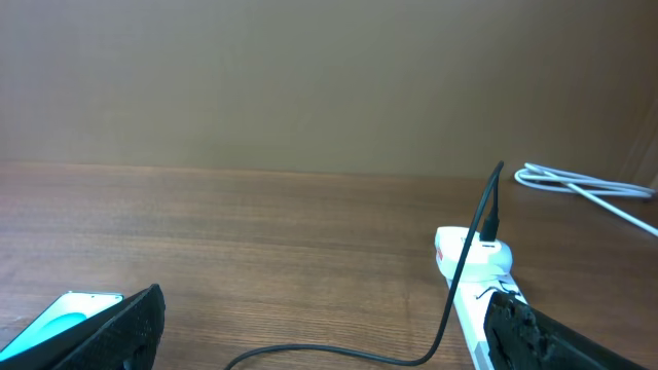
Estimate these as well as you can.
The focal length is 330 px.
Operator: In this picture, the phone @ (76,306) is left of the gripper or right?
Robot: left
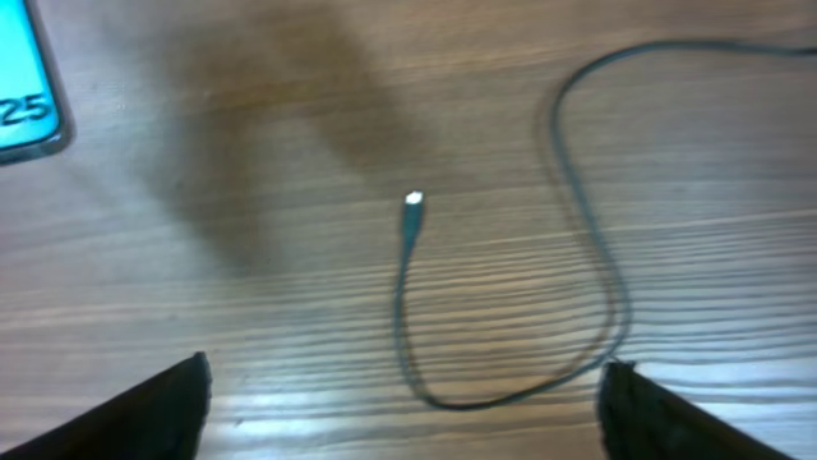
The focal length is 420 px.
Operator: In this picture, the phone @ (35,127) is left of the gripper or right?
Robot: left
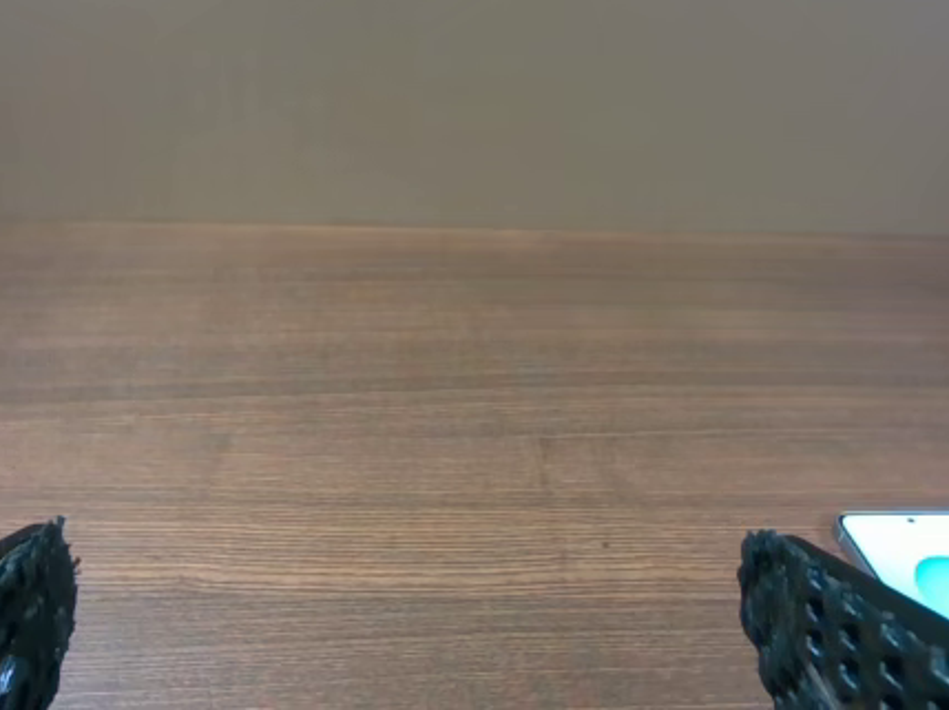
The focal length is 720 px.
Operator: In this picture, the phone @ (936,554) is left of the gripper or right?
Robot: right
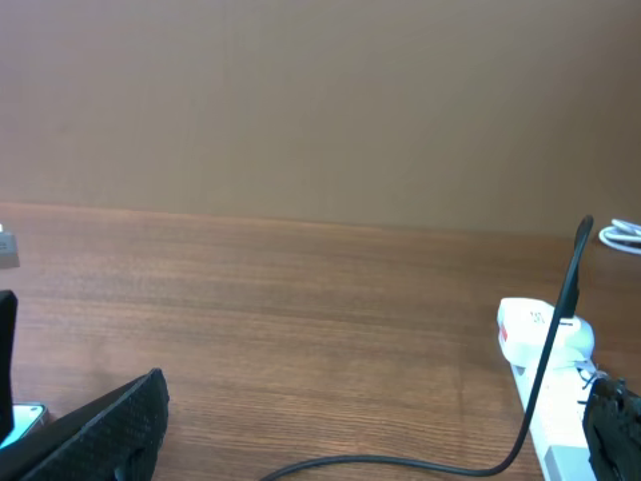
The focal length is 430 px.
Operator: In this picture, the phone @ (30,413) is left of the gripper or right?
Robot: left
